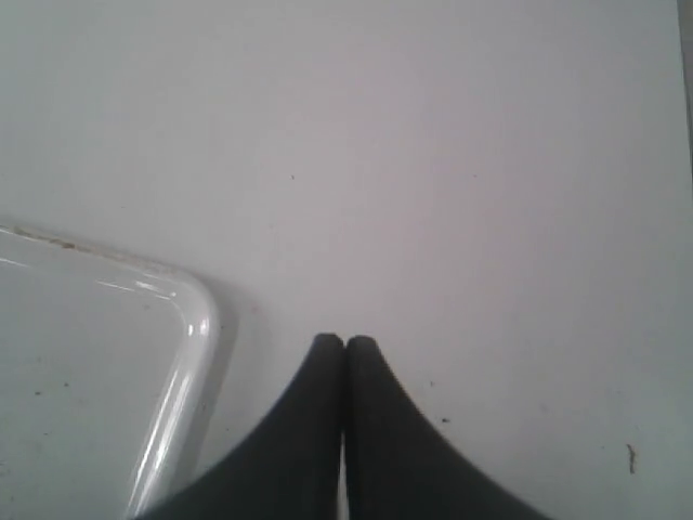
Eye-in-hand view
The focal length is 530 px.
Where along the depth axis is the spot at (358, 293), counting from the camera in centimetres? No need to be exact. 29
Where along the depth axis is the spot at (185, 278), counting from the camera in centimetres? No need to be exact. 28
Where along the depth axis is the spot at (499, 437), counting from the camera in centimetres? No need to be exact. 28
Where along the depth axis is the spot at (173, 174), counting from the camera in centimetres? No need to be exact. 30
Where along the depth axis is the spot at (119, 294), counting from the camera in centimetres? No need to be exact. 28
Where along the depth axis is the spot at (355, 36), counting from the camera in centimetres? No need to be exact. 35
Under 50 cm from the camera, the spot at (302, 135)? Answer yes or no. yes
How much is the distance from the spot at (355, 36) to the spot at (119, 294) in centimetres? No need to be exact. 22
